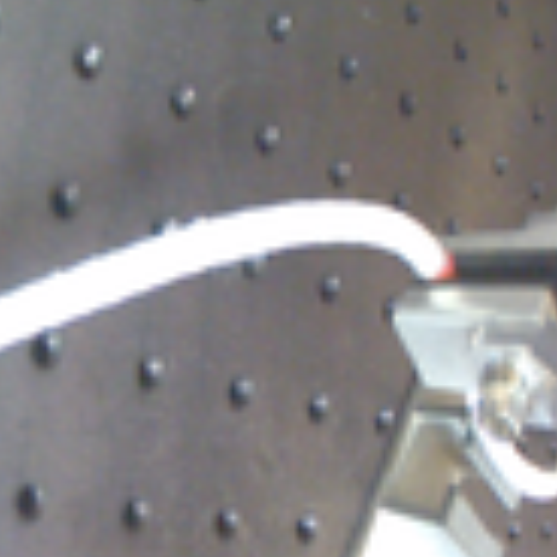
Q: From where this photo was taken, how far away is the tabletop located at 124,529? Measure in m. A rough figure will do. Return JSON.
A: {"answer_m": 0.14}
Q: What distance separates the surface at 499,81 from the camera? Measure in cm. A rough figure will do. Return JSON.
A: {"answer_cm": 23}
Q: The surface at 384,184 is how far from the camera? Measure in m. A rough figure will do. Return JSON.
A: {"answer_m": 0.19}
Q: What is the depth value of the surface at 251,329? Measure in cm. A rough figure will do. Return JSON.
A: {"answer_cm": 16}
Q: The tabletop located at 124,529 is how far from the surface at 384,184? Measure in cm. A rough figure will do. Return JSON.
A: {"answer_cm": 10}
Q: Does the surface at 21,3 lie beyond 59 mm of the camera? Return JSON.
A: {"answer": true}
